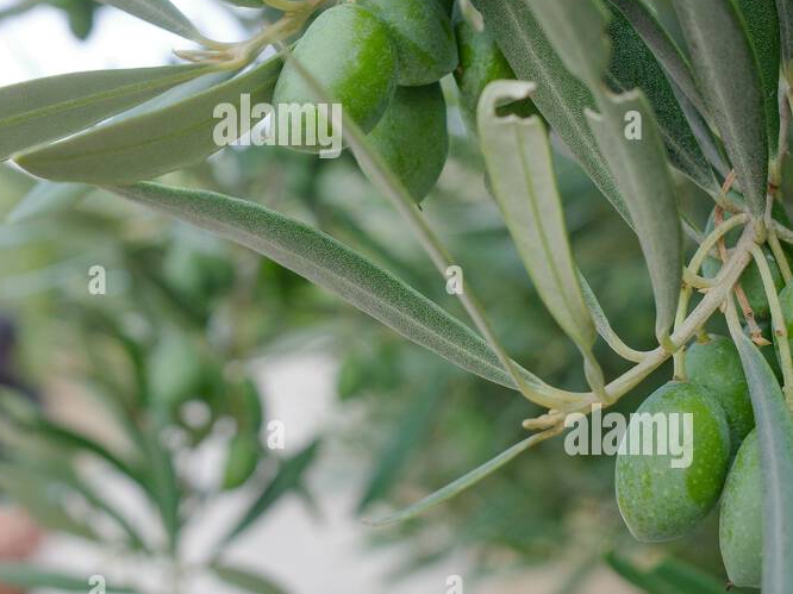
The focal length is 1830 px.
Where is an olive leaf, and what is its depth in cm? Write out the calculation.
Position in the image: (329, 272)
Endpoints: (117, 189), (510, 377)
Apparent size = √((510 - 117)² + (377 - 189)²) = 436 px
Real size ≈ 6.6 cm
Depth = focal length × real size / apparent size = 1830 × 6.6 / 436 = 27.7 cm
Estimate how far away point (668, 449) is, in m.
0.262
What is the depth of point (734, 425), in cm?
27.2
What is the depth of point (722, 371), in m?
0.275
